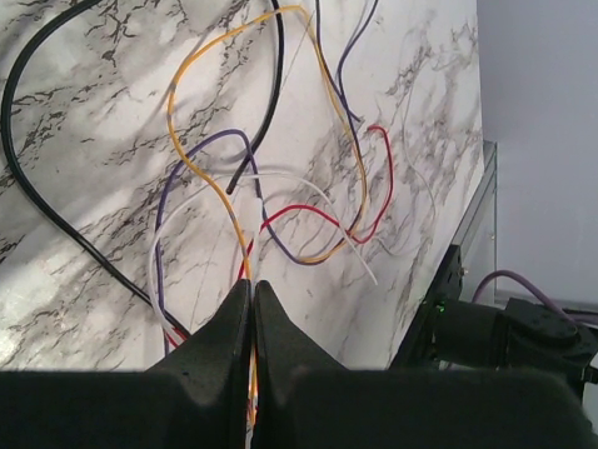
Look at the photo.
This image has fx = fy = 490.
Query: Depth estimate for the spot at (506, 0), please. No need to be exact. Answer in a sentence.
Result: The spot at (506, 0) sits about 59 centimetres away.
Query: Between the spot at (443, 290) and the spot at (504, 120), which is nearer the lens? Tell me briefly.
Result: Should be the spot at (443, 290).
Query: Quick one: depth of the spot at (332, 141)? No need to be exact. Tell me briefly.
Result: Roughly 30 centimetres.
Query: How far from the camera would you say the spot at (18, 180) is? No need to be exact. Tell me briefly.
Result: Roughly 13 centimetres from the viewpoint.
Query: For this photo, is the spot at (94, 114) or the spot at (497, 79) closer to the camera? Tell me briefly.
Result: Should be the spot at (94, 114).
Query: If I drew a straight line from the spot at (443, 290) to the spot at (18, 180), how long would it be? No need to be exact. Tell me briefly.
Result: Best guess: 45 centimetres.
